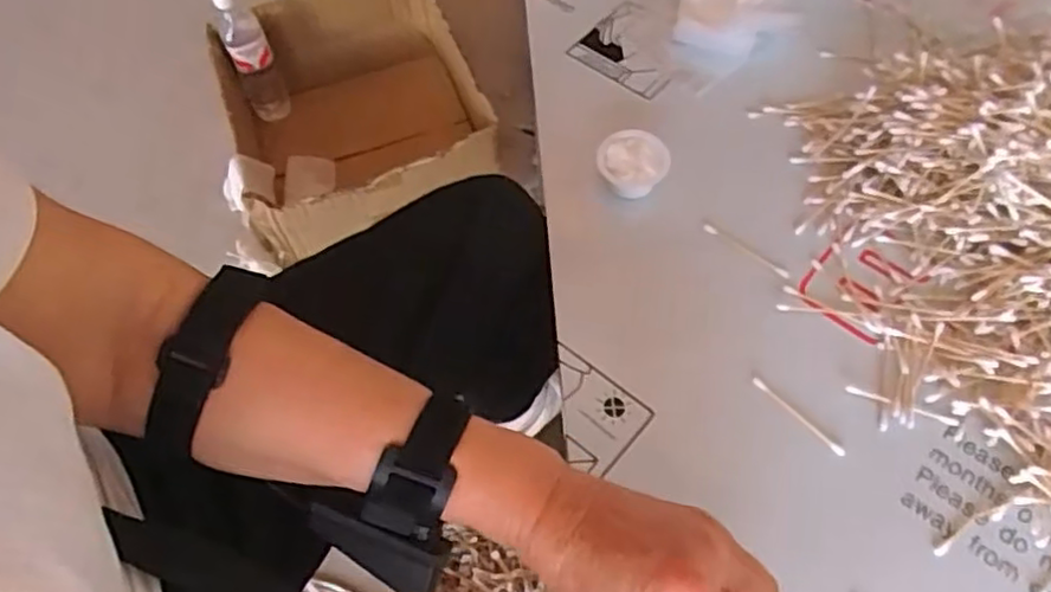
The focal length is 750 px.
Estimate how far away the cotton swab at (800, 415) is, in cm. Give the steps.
Endpoints: (752, 377), (845, 454)
Real size ≈ 8.0 cm
Size in pixels = sqrt((845 - 752)^2 + (454 - 377)^2) = 121 px
Depth = focal length * real size / size in pixels = 750 * 8.0 / 121 = 49.6 cm
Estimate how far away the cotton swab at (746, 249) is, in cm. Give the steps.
Endpoints: (703, 223), (790, 276)
Real size ≈ 7.6 cm
Size in pixels = sqrt((790 - 703)^2 + (276 - 223)^2) = 102 px
Depth = focal length * real size / size in pixels = 750 * 7.6 / 102 = 55.9 cm
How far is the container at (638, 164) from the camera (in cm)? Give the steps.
Endpoints: (596, 163), (671, 163)
Real size ≈ 5.8 cm
Size in pixels = 671 - 596 = 75 px
Depth = focal length * real size / size in pixels = 750 * 5.8 / 75 = 58.0 cm
